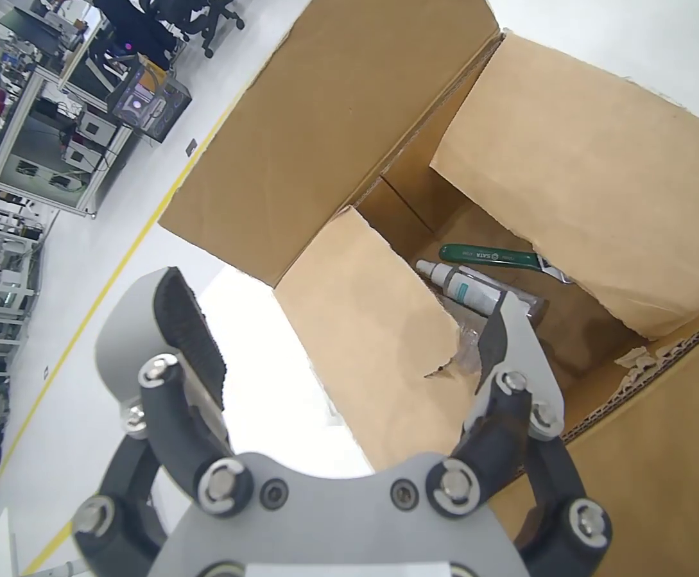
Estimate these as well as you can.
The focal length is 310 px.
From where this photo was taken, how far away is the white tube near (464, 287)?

32.0 centimeters

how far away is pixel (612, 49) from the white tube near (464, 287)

34.1 centimeters

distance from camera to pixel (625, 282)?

20.0 centimeters

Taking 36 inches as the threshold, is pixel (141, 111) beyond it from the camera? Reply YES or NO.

YES

